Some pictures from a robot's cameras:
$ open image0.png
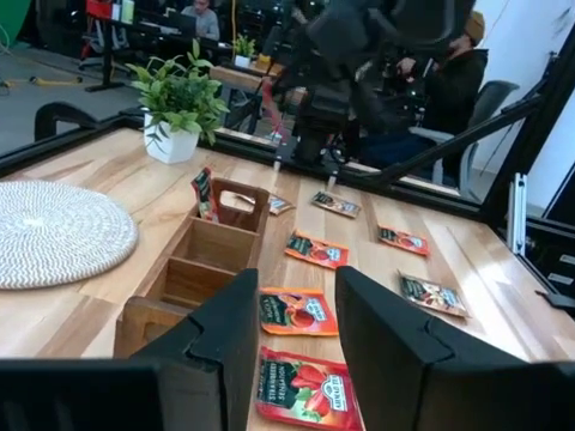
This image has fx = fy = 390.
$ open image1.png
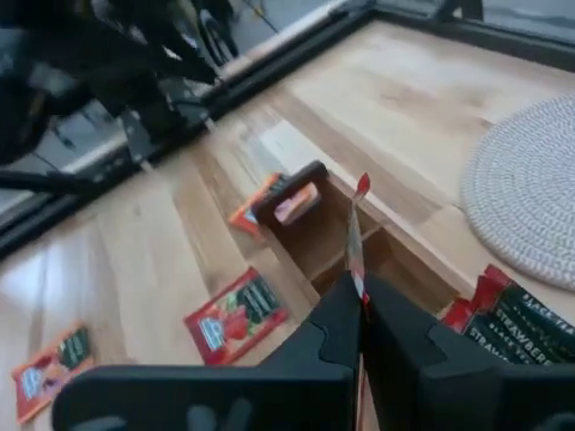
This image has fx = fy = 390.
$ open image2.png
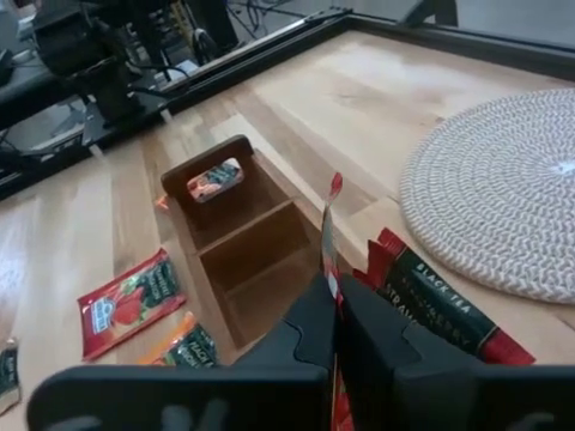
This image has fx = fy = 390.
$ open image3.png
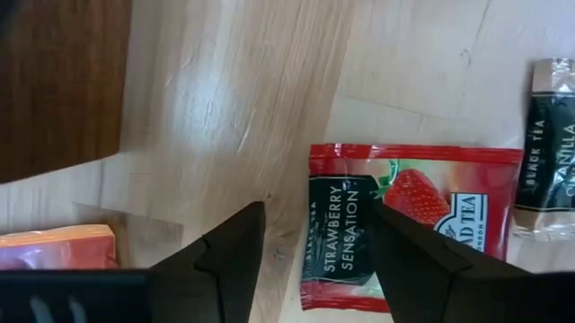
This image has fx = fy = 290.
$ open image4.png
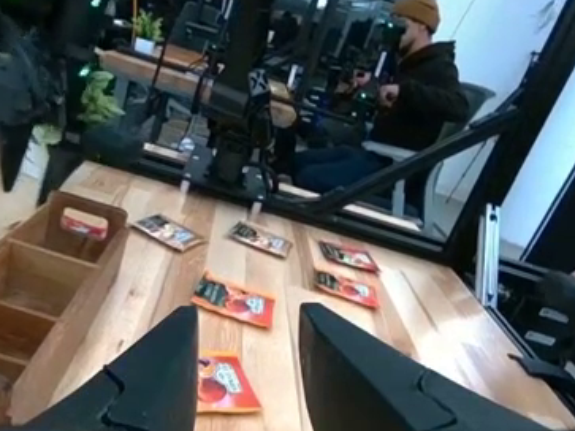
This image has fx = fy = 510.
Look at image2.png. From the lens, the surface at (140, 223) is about 368mm away.
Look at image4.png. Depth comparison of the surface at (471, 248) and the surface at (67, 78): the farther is the surface at (471, 248).
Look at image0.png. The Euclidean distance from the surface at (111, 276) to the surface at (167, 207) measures 162mm.
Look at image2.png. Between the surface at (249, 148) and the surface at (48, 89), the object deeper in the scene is the surface at (48, 89).
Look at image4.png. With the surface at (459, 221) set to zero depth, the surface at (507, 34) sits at 2897mm.
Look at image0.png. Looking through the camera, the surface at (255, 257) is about 353mm away.
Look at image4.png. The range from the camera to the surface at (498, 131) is 772mm.
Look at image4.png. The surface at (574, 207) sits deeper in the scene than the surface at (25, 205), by 1229mm.
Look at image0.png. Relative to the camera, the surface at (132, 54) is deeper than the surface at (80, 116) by 3022mm.
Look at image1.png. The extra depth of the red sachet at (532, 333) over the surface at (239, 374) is 124mm.
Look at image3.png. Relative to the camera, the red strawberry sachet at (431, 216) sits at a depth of 105mm.
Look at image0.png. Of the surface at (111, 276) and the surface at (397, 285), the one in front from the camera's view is the surface at (111, 276).
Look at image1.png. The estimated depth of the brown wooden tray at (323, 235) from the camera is 339mm.
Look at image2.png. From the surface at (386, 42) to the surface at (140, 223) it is 386mm.
